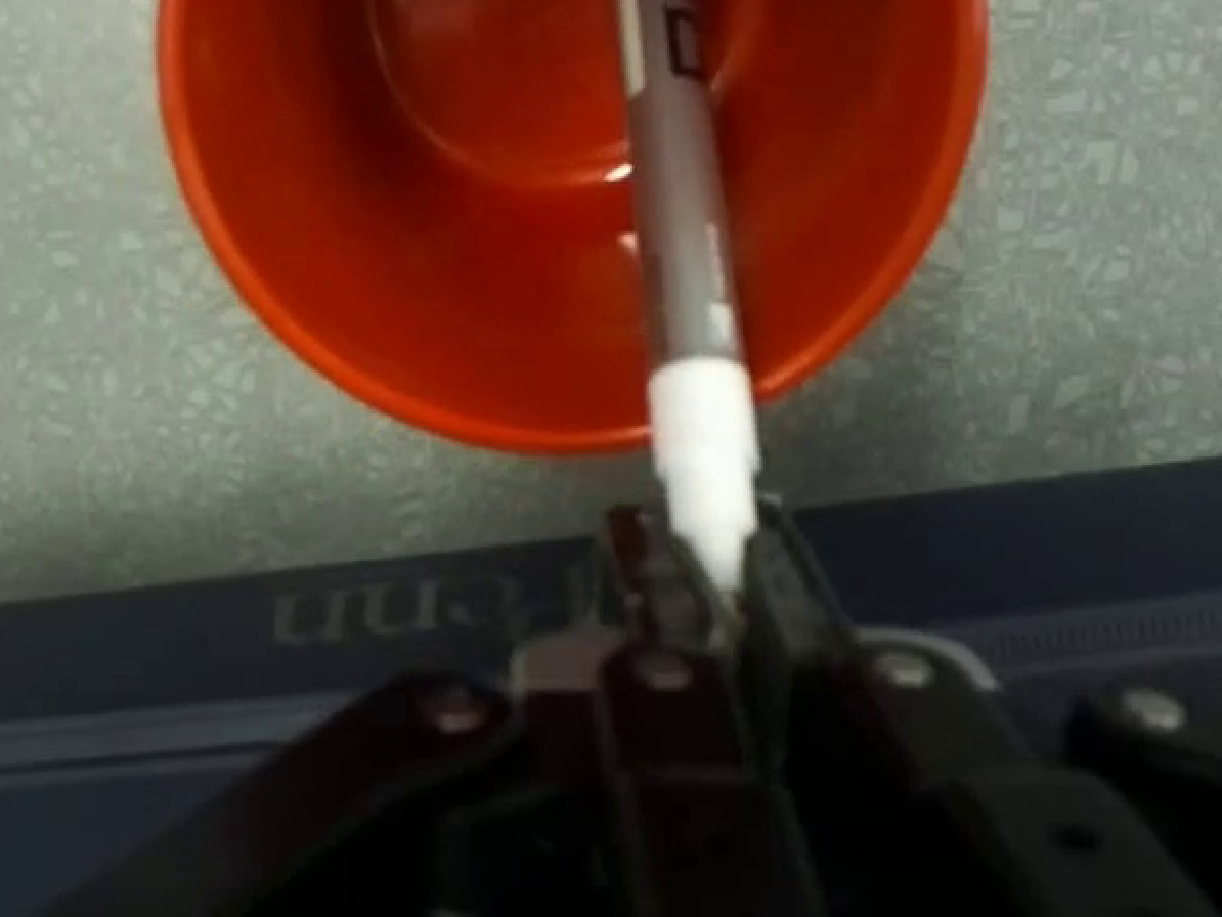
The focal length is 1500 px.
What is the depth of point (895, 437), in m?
0.268
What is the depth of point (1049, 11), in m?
0.236
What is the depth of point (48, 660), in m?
0.236
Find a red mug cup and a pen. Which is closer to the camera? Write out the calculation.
Red mug cup: pixel (391, 68), depth ≈ 23.4 cm
Pen: pixel (701, 379), depth ≈ 16.2 cm
Depths: 16.2 < 23.4
Closer to the camera: pen
